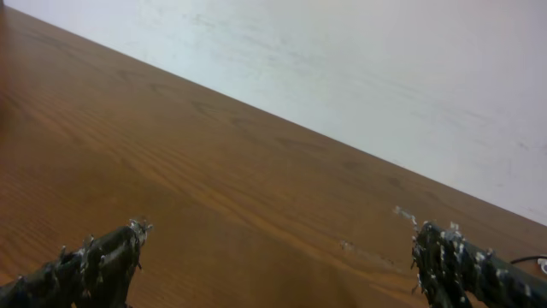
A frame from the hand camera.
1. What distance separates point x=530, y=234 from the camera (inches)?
Approximately 19.6 in
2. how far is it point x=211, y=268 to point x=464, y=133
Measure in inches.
Approximately 20.7 in
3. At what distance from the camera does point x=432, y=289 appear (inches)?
Approximately 3.3 in
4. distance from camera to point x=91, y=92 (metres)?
Approximately 0.504 m
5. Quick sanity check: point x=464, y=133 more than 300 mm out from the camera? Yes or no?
Yes
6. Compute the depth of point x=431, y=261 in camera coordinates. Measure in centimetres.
Approximately 8.5 cm
